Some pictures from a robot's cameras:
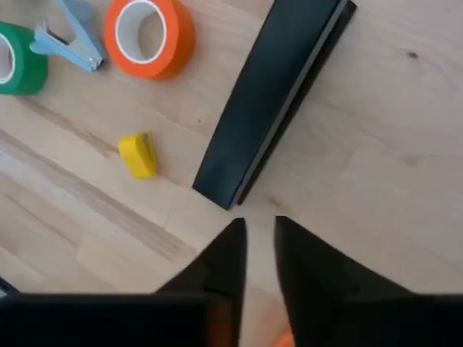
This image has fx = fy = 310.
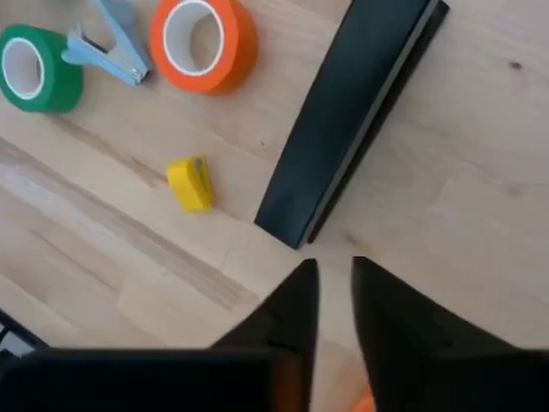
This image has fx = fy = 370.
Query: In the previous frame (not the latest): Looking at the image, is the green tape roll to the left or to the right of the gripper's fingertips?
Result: Left.
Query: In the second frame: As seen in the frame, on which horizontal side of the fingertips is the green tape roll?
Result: Left.
